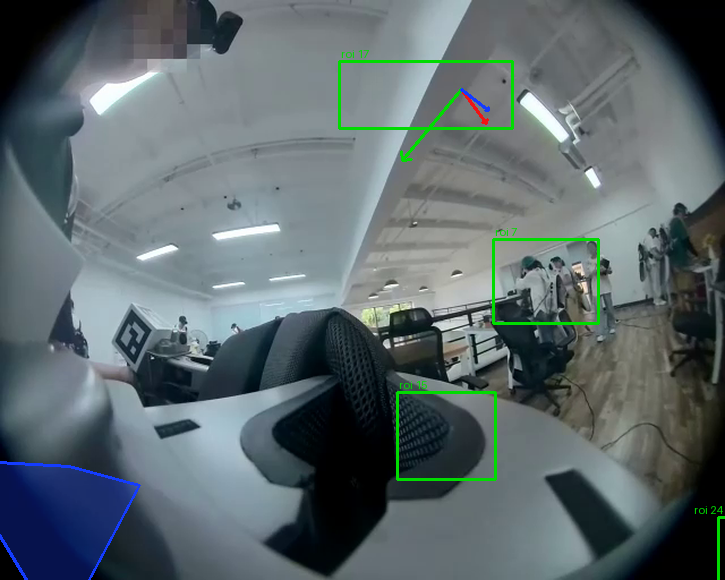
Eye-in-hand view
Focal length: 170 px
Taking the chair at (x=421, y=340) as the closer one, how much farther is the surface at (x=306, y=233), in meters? Approximately 3.16 meters
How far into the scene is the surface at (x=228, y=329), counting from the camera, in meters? Approximately 4.96 meters
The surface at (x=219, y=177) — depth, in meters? Approximately 1.99 meters
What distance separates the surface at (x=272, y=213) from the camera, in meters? Approximately 3.33 meters
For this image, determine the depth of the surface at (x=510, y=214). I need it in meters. Approximately 4.55 meters
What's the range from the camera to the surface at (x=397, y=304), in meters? Approximately 6.93 meters
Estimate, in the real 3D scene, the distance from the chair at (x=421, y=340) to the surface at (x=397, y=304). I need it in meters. Approximately 5.69 meters
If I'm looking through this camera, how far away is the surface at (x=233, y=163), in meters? Approximately 1.87 meters
